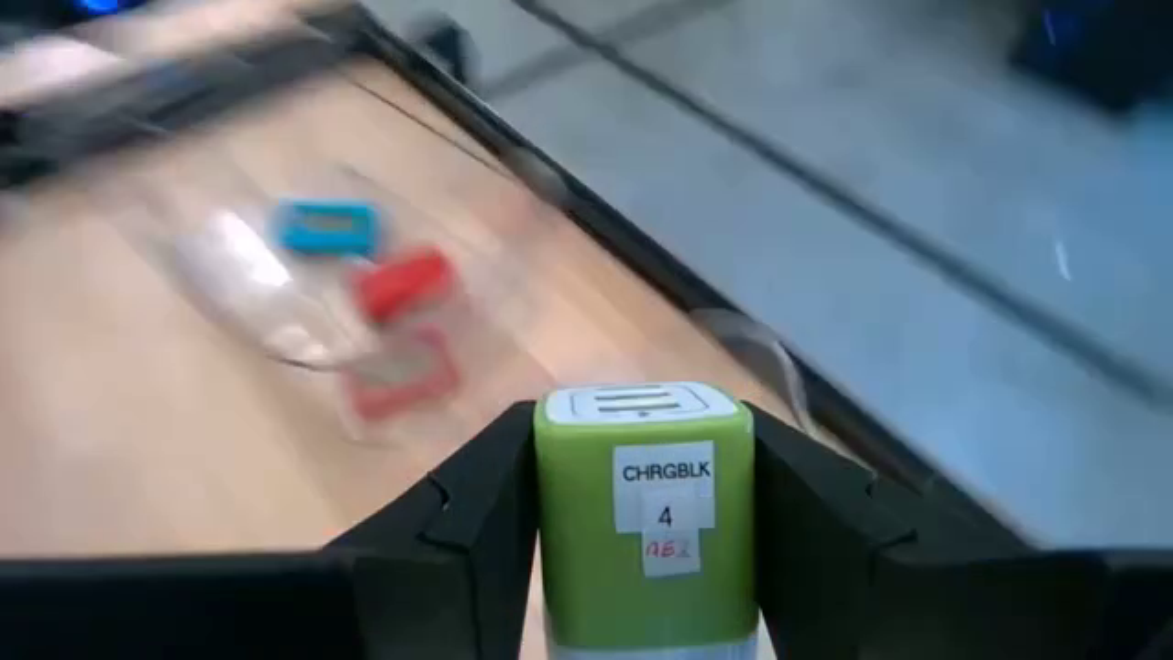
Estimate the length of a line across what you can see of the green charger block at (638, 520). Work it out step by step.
True span: about 3.0 cm
Edges: (540, 522), (751, 519)
Span in the image = sqrt((751 - 540)^2 + (522 - 519)^2) = 211 px
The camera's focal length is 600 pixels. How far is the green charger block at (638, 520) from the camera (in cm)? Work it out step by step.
Depth = focal length * true span / span in the image = 600 * 3.0 / 211 = 8.5 cm
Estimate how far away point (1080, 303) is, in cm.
159.0
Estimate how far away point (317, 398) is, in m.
0.35
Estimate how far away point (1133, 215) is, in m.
1.81
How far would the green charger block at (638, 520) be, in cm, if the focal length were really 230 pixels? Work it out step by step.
Depth = focal length * true span / span in the image = 230 * 3.0 / 211 = 3.3 cm
